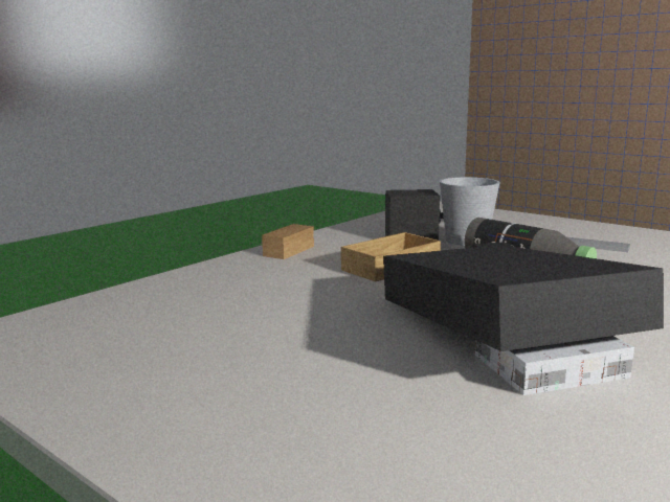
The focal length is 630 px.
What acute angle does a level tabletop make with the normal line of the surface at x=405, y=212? 0°
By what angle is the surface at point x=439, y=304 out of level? 90°
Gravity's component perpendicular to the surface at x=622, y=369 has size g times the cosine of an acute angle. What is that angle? 90°
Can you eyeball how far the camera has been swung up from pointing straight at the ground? 75°
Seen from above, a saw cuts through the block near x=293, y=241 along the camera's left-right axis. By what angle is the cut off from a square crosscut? 30°
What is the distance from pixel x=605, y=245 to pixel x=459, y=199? 22 cm
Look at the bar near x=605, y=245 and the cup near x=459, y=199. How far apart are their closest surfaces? 10 cm
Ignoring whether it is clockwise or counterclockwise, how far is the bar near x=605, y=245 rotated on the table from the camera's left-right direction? 30°
